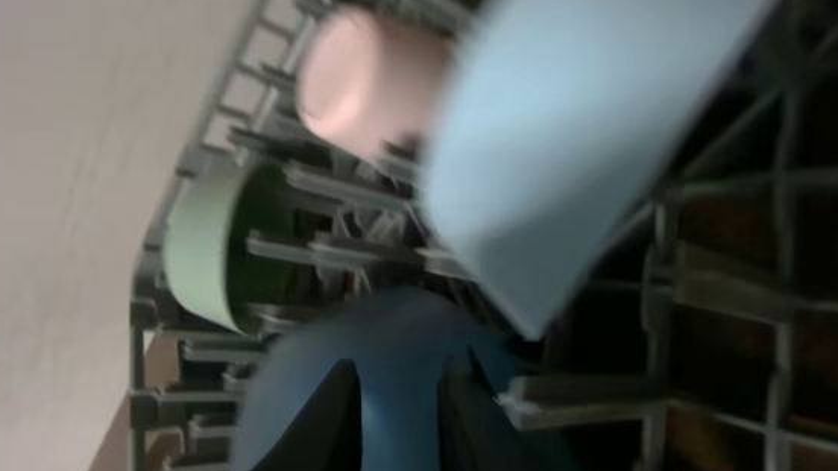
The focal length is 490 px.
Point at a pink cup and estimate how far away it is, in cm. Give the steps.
Pixel: (374, 67)
Endpoints: (346, 151), (393, 19)
Size in pixels = √((393 − 346)² + (151 − 19)²) = 140 px
Physical size ≈ 5.8 cm
Distance from the camera = focal length × physical size / size in pixels = 490 × 5.8 / 140 = 20.3 cm
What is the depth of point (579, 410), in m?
0.158
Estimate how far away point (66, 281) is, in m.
0.616
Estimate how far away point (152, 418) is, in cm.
38.5
